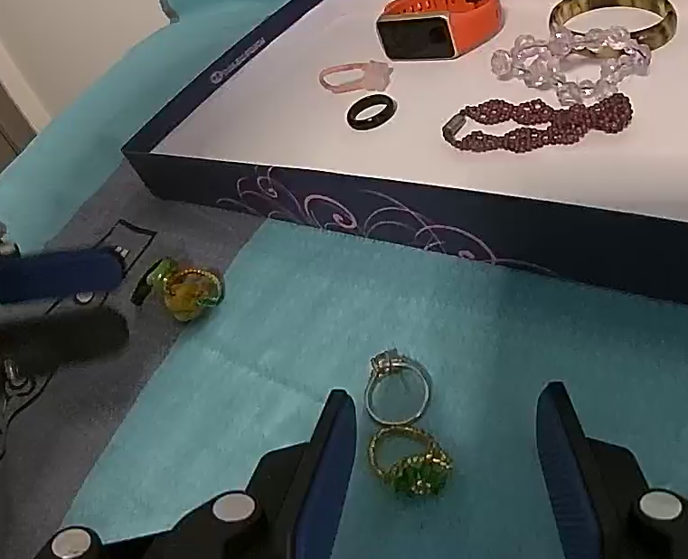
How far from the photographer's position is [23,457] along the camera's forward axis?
19.8 cm

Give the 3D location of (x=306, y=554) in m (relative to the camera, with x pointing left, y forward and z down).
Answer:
(0.007, 0.077, 0.042)

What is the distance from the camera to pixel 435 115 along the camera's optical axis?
0.732ft

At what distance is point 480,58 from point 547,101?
0.055 meters

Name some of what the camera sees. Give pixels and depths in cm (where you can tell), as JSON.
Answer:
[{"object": "silver ring", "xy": [396, 393]}, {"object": "clear bead bracelet", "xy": [566, 62]}, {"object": "maroon bead bracelet", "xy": [541, 124]}, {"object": "dark blue tray", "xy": [530, 232], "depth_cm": 13.8}, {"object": "yellow-green ring", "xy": [187, 287]}, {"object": "gold bangle", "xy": [613, 15]}]

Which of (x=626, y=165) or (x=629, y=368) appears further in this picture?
(x=626, y=165)

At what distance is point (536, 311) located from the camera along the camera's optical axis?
0.477 ft

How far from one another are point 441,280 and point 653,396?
0.239ft

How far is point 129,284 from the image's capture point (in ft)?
0.791

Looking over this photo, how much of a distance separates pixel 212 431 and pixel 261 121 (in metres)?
0.174

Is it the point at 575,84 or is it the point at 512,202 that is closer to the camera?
the point at 512,202

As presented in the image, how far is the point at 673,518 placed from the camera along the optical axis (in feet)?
0.215

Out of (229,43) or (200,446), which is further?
(229,43)

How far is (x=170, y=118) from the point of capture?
0.281m

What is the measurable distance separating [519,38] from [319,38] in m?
0.150

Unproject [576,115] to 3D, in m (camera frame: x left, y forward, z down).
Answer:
(-0.084, 0.184, -0.061)

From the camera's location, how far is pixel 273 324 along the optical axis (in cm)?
18.6

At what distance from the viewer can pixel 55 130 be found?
1.530 ft
